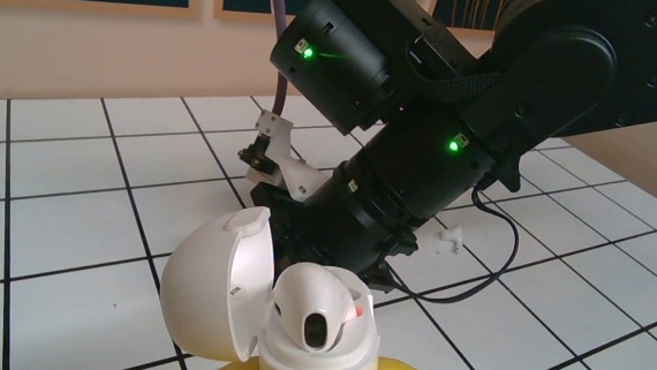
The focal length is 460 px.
(1) select left or right: which way must the lid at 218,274 move to be horizontally centred in the image?
A) left
B) right
Solution: B)
(2) Would you say the earbud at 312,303 is wider than 3 cm?
A) Yes
B) No
Solution: B)
(3) How do I get the lid at 218,274 to the location of the earbud at 312,303? Answer in camera directions: left/right, up/down, forward/back.
Solution: 1.5 cm to the right, then 0.4 cm down, then 0.0 cm back
